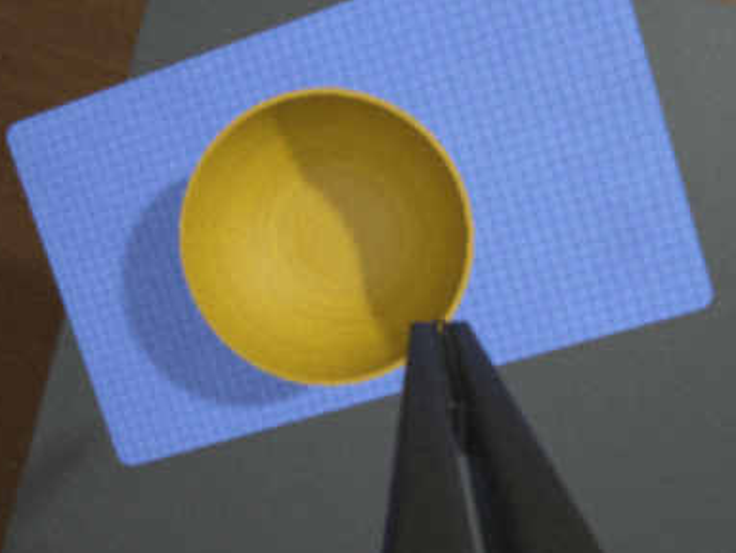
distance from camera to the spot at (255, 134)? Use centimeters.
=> 23.3 centimeters
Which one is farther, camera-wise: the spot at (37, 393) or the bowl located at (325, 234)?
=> The spot at (37, 393)
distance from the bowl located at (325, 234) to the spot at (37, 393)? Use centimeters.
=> 131.3 centimeters
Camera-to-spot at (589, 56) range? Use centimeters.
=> 24.1 centimeters
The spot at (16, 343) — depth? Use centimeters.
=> 122.5 centimeters
